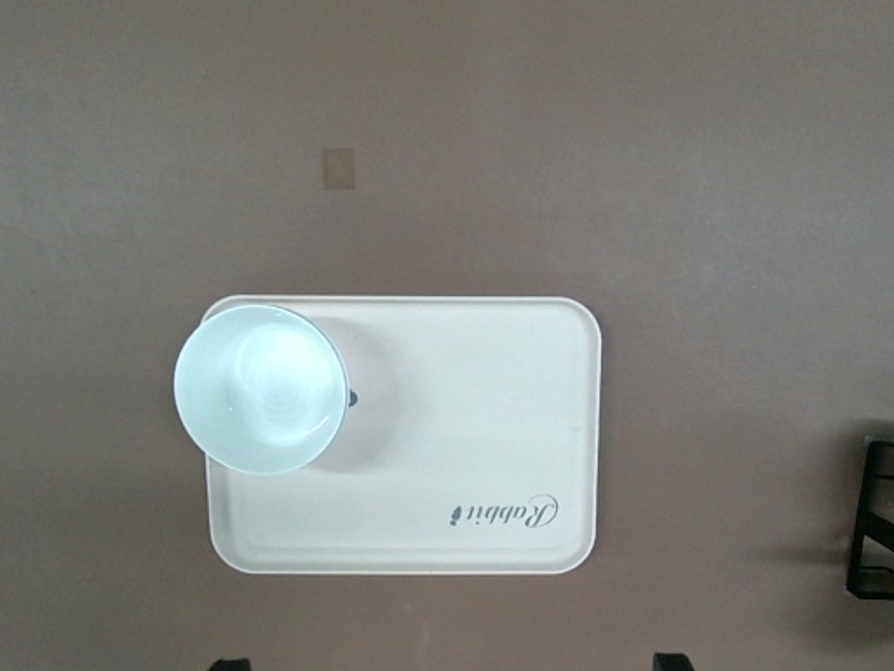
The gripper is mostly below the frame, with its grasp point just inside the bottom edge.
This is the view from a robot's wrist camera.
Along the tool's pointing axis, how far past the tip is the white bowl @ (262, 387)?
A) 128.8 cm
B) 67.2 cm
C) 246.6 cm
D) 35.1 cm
D

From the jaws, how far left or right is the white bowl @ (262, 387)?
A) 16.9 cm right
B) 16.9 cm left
B

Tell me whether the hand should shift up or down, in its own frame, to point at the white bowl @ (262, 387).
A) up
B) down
A

